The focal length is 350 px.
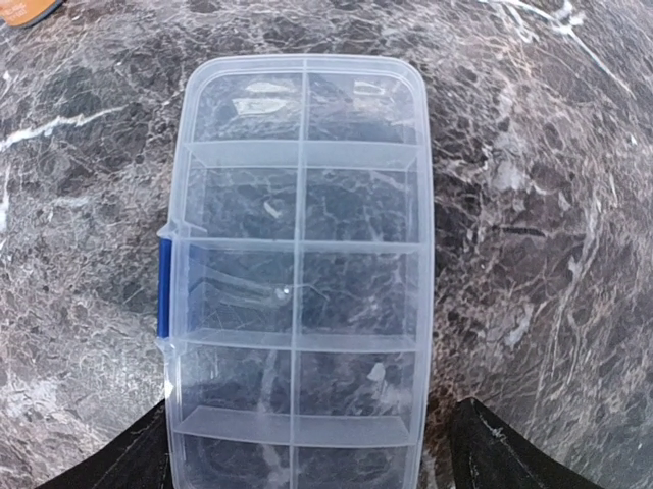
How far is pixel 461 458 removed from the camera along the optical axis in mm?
74

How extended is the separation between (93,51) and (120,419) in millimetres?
143

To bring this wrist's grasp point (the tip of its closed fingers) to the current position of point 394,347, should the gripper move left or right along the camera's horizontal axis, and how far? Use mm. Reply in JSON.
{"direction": "right", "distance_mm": 22}

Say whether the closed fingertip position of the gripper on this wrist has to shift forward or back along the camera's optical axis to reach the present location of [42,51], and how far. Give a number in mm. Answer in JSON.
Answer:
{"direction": "forward", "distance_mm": 17}

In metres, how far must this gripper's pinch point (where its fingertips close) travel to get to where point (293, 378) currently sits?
0.01

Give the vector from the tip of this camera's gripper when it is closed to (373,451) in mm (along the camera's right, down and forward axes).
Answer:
(17, 12, 0)

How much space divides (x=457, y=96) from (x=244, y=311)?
99 mm

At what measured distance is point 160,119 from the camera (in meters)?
0.11

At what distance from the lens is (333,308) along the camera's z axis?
9.9 cm

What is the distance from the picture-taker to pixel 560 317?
0.10 metres

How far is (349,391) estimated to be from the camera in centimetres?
9.7

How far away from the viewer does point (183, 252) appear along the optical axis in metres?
0.09

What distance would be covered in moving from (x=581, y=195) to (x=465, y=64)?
0.209 feet

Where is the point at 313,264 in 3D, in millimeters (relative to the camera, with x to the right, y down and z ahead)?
(-1, 5, 100)

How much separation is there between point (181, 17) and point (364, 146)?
90 mm

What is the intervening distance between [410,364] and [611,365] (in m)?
0.09

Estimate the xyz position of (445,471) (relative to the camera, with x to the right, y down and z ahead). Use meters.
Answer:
(0.042, 0.074, 0.093)

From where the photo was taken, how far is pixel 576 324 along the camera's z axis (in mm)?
98

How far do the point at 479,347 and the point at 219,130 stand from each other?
0.11 meters

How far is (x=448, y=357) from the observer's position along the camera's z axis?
0.320 ft

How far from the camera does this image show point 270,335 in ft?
0.32

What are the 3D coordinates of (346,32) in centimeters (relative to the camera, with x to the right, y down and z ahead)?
(1.0, -7.6, 10.8)
